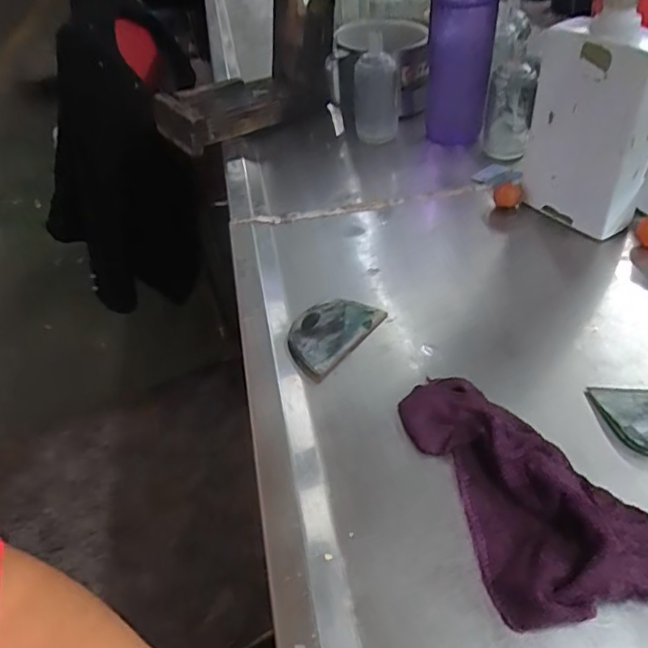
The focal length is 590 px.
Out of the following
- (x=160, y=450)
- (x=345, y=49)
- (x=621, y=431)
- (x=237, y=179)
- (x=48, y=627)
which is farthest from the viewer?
(x=160, y=450)

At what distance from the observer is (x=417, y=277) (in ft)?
1.80

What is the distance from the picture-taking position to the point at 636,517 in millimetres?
347

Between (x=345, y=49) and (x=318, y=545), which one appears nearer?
(x=318, y=545)

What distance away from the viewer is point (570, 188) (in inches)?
22.57

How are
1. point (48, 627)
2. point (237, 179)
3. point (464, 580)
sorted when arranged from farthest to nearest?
1. point (237, 179)
2. point (464, 580)
3. point (48, 627)

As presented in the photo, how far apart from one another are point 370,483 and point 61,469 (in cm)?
93.8

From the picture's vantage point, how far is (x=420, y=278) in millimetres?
547

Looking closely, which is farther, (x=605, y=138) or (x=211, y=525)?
(x=211, y=525)

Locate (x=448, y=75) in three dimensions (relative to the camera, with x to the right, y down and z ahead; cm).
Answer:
(14.7, -29.4, 70.1)

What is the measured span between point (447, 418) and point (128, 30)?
1.24m

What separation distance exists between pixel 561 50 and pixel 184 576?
2.947 ft

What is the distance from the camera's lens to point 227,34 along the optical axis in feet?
4.02

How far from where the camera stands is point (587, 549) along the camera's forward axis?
313 mm

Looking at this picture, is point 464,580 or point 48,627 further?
point 464,580

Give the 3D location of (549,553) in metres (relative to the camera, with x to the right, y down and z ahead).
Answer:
(0.125, 0.127, 0.321)

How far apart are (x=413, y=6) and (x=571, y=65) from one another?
21.39 inches

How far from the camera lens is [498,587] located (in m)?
0.32

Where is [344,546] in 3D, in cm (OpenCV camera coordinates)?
(1.2, 13.3, 34.8)

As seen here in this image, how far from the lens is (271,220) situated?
62.9cm

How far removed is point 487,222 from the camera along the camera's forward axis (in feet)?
1.99

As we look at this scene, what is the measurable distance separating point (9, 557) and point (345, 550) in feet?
0.58

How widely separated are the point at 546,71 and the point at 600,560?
1.396 ft
